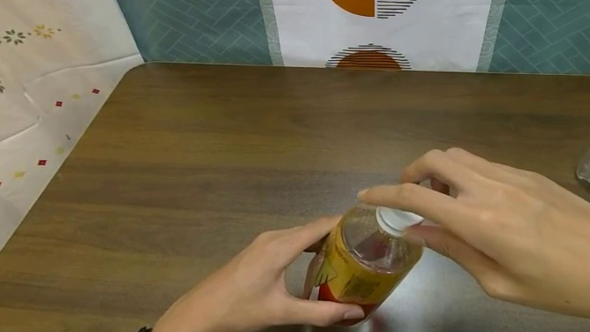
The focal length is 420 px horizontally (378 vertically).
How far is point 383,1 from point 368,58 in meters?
0.121

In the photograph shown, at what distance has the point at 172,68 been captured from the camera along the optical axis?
0.764 m

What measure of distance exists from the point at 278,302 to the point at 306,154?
30.5cm

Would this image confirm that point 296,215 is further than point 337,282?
Yes

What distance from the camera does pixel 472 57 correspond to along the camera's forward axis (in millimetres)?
624

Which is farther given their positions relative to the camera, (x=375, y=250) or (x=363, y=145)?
(x=363, y=145)

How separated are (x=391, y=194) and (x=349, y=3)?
455 mm

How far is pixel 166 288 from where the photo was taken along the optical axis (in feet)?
1.764

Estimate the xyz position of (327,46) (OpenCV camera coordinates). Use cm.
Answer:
(5.2, -21.9, 67.1)

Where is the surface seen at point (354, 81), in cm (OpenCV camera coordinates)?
(9.9, -15.9, 69.1)

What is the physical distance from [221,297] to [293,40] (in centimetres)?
47.5

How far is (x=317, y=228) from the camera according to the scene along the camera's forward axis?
35.5 cm

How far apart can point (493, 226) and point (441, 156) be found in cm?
5.8

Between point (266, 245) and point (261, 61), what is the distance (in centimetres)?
46.7

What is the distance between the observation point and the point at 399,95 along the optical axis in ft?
2.150

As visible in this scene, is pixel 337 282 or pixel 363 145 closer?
pixel 337 282

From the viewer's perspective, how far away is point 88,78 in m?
0.810

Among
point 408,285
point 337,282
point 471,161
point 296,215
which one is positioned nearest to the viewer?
point 471,161

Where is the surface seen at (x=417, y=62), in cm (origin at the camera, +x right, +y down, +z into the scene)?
(20.2, -19.2, 66.1)

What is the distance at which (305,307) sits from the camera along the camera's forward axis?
34.4cm

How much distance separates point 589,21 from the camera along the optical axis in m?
0.527

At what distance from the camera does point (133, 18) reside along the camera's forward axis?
747mm

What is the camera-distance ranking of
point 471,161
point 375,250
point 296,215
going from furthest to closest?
point 296,215
point 375,250
point 471,161
